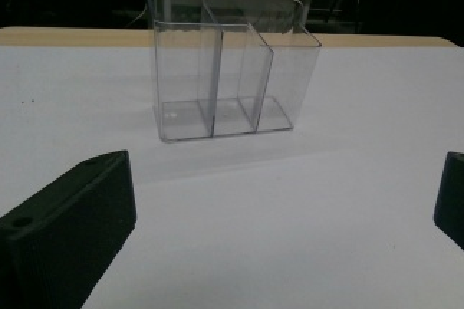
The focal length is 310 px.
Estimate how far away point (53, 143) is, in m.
0.238
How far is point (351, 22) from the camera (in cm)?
223.7
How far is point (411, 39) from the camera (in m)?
0.607
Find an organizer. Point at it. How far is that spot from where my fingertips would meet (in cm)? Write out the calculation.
Where the fingertips would meet: pixel (292, 165), depth ≈ 11.2 cm
Organizer: pixel (236, 53), depth ≈ 22.5 cm
Forward = object depth − fingertip depth = 22.5 − 11.2 = 11.3 cm
Right of the fingertips ≈ -3.0 cm
Down from the fingertips ≈ -7.8 cm
Straight-line distance = √(forward² + right² + down²) = √(11.3² + (-3.0)² + (-7.8)²) = 14.1 cm
